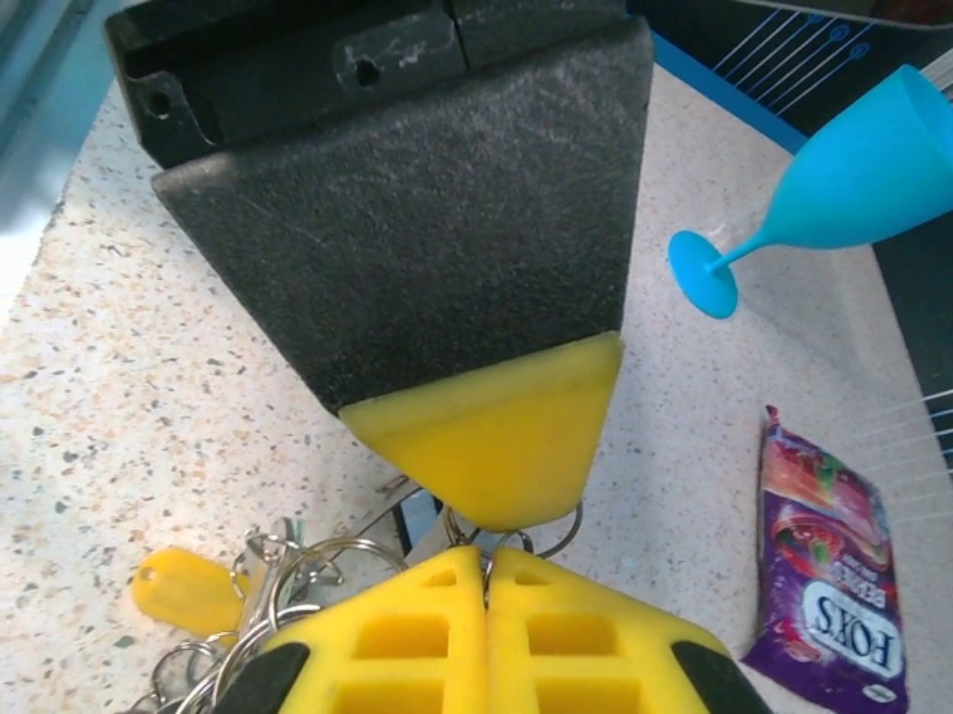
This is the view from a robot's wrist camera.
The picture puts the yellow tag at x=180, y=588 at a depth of 193 mm.
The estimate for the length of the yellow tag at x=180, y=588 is 36 mm.
